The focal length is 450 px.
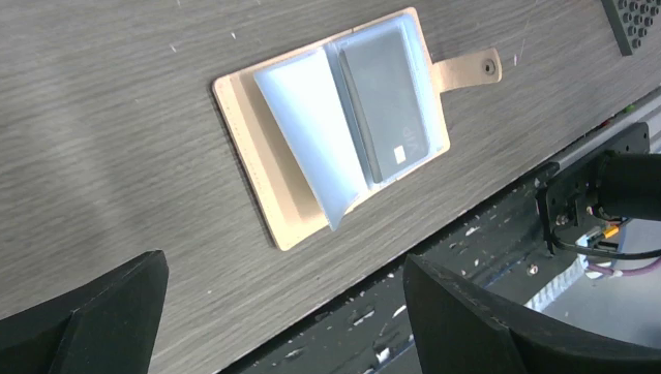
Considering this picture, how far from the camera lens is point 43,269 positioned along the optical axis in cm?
19.2

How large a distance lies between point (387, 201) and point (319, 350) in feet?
0.362

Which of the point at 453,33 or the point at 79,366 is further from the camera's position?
the point at 453,33

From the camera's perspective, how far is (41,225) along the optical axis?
191 millimetres

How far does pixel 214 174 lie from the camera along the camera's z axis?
0.238m

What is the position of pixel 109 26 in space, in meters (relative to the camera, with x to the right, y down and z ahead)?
(-0.104, -0.075, 0.203)

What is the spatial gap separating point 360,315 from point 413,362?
66 millimetres

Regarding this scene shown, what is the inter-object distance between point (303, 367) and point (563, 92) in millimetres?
340

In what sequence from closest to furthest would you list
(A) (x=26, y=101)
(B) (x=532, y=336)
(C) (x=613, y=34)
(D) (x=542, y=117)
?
(B) (x=532, y=336) < (A) (x=26, y=101) < (D) (x=542, y=117) < (C) (x=613, y=34)

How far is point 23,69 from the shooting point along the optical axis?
0.603ft

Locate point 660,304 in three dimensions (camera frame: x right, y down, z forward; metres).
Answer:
(0.419, 0.151, 0.598)

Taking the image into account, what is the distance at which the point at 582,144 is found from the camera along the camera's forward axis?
45.9 centimetres

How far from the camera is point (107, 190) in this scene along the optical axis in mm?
207

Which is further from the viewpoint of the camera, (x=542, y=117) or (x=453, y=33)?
(x=542, y=117)

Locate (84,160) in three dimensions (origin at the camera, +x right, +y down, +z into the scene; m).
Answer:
(-0.115, -0.012, 0.200)

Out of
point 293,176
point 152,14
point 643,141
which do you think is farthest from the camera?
point 643,141

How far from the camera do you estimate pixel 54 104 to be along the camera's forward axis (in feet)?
0.629

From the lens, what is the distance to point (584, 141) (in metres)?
0.462

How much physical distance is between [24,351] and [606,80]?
0.538 meters

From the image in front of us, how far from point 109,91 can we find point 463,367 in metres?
0.191

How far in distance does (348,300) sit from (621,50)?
399mm

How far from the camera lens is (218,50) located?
9.27 inches

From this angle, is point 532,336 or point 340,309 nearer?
point 532,336
